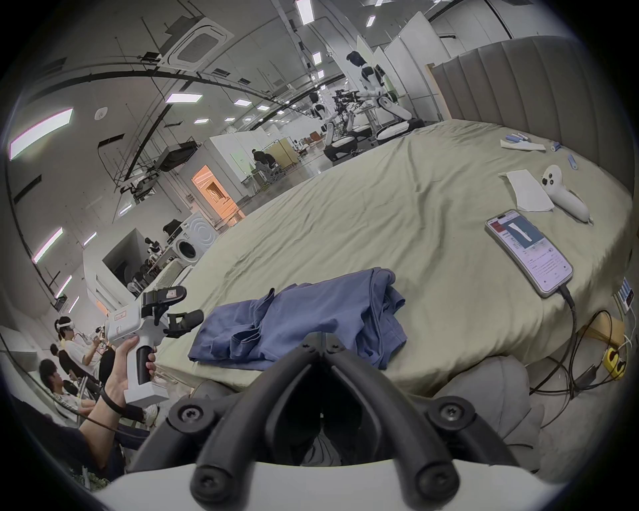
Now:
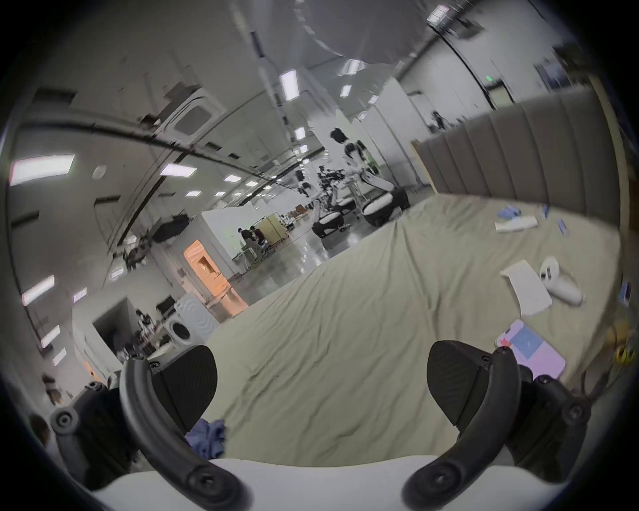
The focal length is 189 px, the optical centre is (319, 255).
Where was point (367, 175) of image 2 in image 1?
[385, 100]
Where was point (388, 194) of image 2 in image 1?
[405, 122]
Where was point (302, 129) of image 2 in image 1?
[319, 53]
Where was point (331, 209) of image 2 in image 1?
[346, 134]
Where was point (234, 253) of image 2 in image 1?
[244, 176]
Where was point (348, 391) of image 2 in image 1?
[320, 260]
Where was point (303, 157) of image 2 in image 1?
[320, 83]
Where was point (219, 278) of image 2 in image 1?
[228, 203]
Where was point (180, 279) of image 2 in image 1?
[188, 205]
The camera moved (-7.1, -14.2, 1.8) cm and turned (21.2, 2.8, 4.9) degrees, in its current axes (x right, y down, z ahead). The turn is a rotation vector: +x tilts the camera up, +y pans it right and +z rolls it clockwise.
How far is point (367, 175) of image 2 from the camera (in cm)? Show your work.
Same point in image 1: (385, 100)
Lens distortion: too large to triangulate
Depth by eye ≈ 250.2 cm
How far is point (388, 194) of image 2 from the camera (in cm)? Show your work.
Same point in image 1: (405, 122)
Lens distortion: too large to triangulate
Depth by eye ≈ 248.2 cm
